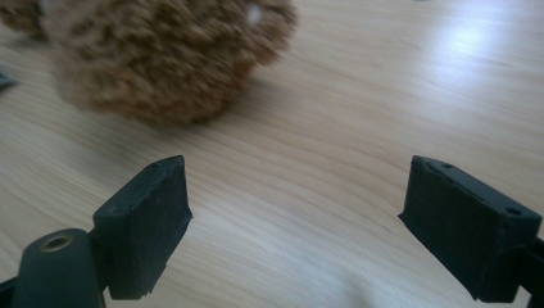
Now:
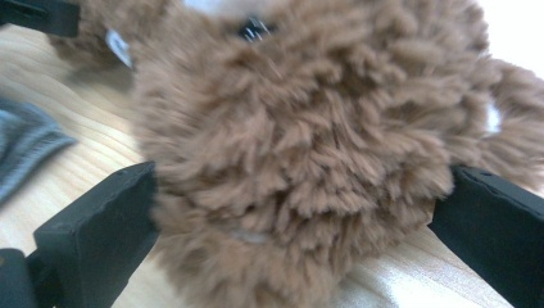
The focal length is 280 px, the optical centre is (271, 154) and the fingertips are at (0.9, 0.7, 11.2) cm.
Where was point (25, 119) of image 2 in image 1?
out of view
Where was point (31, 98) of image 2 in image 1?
out of view
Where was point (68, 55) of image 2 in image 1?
[12, 21]
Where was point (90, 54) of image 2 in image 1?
[30, 20]
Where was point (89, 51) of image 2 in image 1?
[28, 17]
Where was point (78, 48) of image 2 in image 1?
[20, 14]
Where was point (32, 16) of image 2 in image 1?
out of view
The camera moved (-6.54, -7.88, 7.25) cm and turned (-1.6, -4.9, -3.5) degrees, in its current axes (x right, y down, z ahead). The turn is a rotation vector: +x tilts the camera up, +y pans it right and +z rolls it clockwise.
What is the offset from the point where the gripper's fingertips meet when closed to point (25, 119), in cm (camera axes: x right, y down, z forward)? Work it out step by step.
Match in image 1: out of view, so can't triangulate
Depth ≈ 19.6 cm
Right of the camera ≈ -17.5 cm
Down from the camera ≈ -2.4 cm
From the fingertips = (right, down, depth) - fingertips = (-17.5, -2.4, 19.6) - (0.9, 0.7, 11.2) = (-18.4, -3.1, 8.4) cm
Is that point where the fingertips would close? no
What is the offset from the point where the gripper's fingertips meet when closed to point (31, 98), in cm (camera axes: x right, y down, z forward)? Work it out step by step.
Match in image 1: out of view, so can't triangulate
Depth ≈ 24.7 cm
Right of the camera ≈ -21.4 cm
Down from the camera ≈ -5.0 cm
From the fingertips = (right, down, depth) - fingertips = (-21.4, -5.0, 24.7) - (0.9, 0.7, 11.2) = (-22.3, -5.7, 13.5) cm
Is that point where the fingertips would close? no
